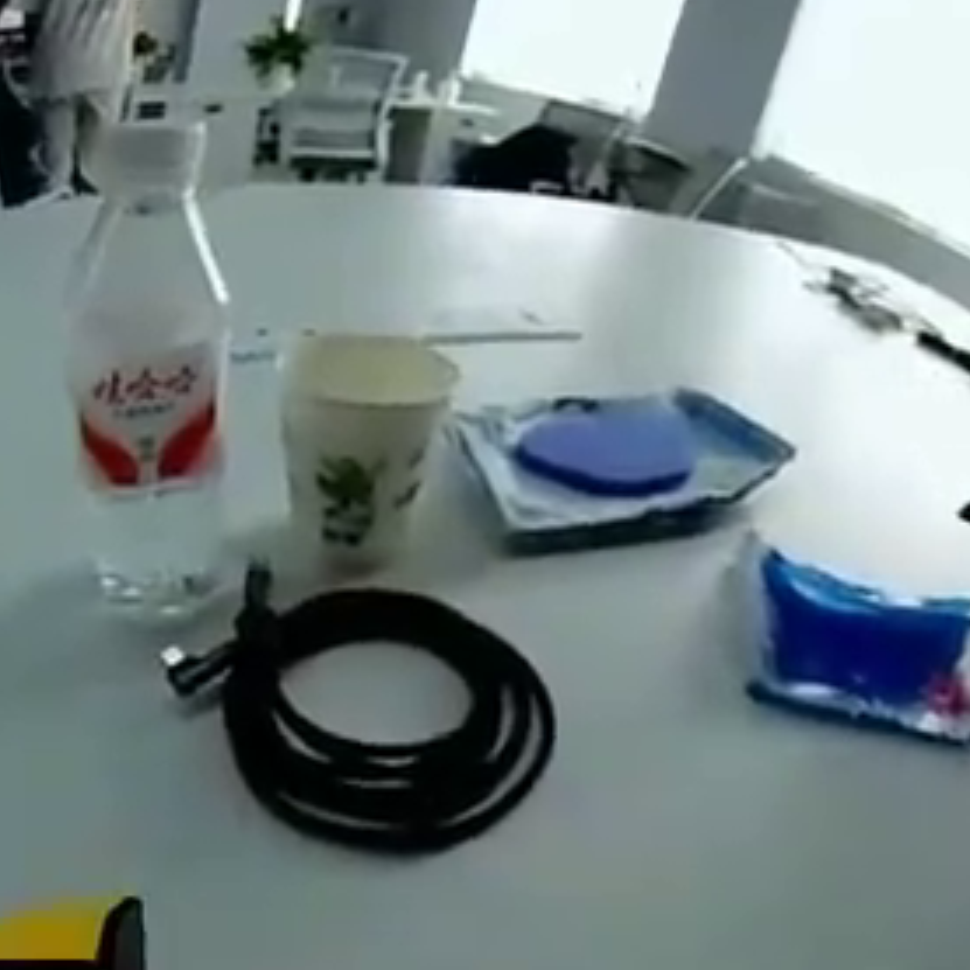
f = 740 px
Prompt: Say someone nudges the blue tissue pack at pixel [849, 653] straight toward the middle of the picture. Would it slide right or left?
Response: left

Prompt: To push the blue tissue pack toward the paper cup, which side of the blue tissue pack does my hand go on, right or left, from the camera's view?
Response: right

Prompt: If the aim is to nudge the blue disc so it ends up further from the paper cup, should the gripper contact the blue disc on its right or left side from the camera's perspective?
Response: left

